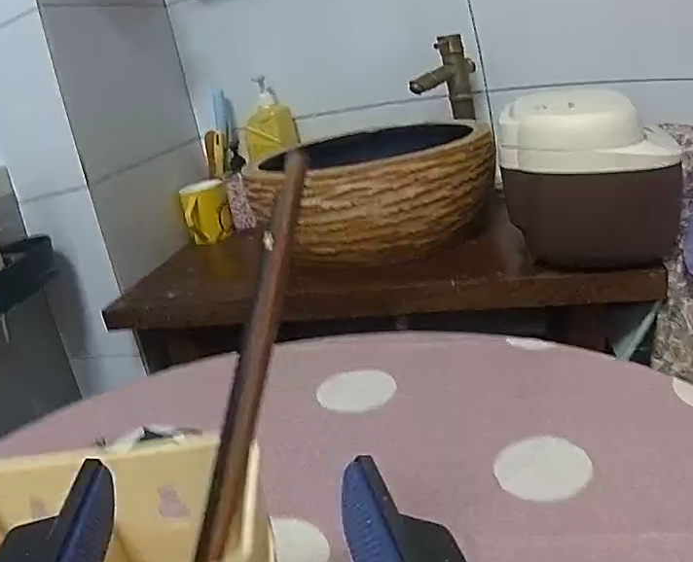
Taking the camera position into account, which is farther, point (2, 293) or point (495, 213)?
point (495, 213)

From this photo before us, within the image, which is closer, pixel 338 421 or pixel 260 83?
pixel 338 421

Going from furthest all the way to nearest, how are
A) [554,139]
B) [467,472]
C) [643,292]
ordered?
[643,292]
[554,139]
[467,472]

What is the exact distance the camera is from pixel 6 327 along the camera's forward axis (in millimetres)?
848

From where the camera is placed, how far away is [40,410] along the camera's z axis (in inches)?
35.98

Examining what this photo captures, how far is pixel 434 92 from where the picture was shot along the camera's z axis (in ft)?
3.554

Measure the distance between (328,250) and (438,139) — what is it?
33.4 cm

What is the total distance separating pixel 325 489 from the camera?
404 millimetres

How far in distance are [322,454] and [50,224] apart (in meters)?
0.689

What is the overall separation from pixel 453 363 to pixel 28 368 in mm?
721

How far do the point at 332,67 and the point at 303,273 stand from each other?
48.7cm

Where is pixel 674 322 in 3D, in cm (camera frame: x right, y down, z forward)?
(41.2, 4.3, 66.4)

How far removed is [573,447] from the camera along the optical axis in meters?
0.400

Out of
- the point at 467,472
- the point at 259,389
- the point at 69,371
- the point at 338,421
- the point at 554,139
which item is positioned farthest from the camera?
the point at 69,371

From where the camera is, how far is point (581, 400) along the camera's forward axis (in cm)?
45.1

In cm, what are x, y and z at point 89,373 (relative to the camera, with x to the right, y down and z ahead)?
(-46.4, 16.8, 100.4)

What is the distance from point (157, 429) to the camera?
510 millimetres

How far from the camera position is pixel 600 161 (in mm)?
599

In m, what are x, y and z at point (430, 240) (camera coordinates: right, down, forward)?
(0.113, -0.054, 0.795)

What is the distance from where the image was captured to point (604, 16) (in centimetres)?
95.8

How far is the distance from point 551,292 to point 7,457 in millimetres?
624

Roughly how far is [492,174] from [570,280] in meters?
0.222

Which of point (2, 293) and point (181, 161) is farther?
point (181, 161)
